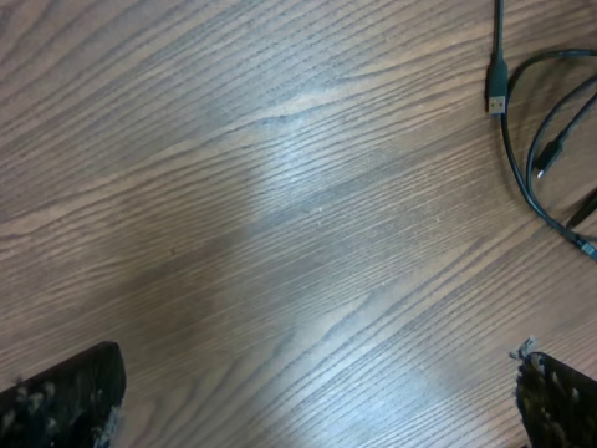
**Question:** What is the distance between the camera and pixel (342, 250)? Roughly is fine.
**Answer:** about 317 millimeters

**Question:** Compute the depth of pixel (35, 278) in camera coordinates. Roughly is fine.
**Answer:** about 293 millimeters

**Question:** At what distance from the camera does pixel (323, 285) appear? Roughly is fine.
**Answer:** about 319 millimeters

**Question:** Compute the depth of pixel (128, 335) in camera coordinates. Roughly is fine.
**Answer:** about 306 millimeters

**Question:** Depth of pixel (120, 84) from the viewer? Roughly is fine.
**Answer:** about 285 millimeters

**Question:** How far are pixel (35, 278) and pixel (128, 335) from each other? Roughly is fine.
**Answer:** about 74 millimeters

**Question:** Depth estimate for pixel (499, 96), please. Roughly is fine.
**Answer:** about 309 millimeters

